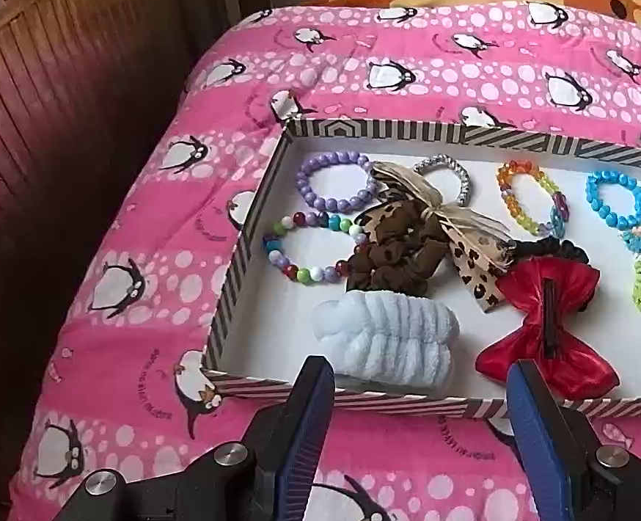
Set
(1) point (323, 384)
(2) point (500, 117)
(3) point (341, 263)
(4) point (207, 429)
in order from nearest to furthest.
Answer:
(1) point (323, 384) < (4) point (207, 429) < (3) point (341, 263) < (2) point (500, 117)

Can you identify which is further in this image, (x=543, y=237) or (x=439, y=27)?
(x=439, y=27)

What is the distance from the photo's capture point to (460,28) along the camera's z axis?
480 millimetres

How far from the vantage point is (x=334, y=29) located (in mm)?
511

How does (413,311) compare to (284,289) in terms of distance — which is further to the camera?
(284,289)

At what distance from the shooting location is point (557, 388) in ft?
0.682

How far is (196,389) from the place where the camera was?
0.894ft

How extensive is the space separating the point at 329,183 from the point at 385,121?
0.068 meters

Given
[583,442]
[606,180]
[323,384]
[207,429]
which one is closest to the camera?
[583,442]

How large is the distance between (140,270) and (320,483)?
0.672ft

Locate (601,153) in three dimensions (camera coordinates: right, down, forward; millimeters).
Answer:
(232, -93, 321)

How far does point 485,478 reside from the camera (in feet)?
0.706

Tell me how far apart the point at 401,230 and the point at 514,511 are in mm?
191

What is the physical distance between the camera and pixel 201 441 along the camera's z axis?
0.249 meters

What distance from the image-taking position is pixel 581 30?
0.437m

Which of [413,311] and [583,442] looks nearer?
[583,442]

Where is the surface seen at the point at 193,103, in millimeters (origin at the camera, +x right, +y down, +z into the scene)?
(-142, -166, 455)

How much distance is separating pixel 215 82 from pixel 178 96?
0.815 feet

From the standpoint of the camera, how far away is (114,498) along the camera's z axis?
0.070 meters

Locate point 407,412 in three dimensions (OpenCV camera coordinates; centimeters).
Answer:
(4.5, 8.3, 23.3)

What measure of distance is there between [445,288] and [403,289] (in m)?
0.033

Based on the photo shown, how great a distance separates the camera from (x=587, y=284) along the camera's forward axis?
25.0cm

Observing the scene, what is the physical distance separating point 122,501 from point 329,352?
16.3cm
